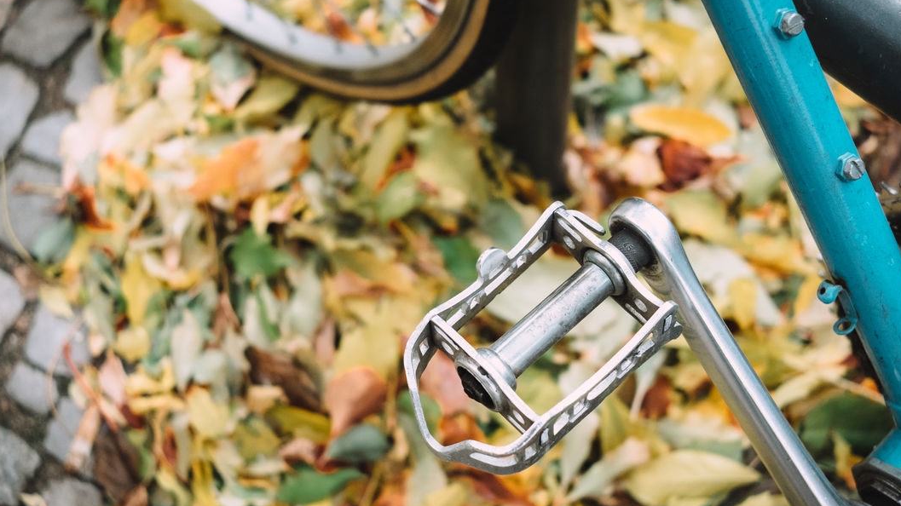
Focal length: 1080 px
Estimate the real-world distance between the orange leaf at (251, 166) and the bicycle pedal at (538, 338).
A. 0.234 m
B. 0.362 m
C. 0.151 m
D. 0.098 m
B

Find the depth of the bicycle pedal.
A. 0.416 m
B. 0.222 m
A

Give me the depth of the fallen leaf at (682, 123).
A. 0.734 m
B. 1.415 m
A

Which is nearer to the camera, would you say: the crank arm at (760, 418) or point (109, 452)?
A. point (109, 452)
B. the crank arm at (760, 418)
B

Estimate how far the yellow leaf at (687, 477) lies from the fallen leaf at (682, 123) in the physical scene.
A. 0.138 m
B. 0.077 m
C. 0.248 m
C

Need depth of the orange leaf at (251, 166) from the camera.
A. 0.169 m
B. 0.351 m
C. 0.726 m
C

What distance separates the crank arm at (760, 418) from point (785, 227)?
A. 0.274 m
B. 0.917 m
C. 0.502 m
A

